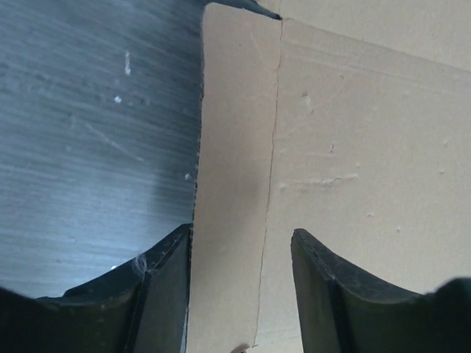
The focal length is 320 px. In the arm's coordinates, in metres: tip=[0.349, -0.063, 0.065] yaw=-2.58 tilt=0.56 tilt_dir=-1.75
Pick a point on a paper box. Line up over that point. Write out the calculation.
Paper box: at (357, 137)
Going straight down, the gripper lands at: (216, 196)
Error right in the picture ≈ 0.103 m
Error up in the picture ≈ 0.019 m
Picture right, in the arm's axes = (cos(yaw), sin(yaw)) = (cos(-2.58), sin(-2.58)) = (-0.846, -0.533)
Picture up, in the arm's axes = (-sin(yaw), cos(yaw)) = (0.533, -0.846)
Move = error right × picture right + error up × picture up = 0.103 × (-0.846, -0.533) + 0.019 × (0.533, -0.846) = (-0.077, -0.071) m
New position = tip + move = (0.349, -0.063) + (-0.077, -0.071) = (0.272, -0.134) m
Distance to move = √((-0.077)² + (-0.071)²) = 0.105 m
Lined up already (within 0.02 m)? 0.105 ≥ 0.02, so no
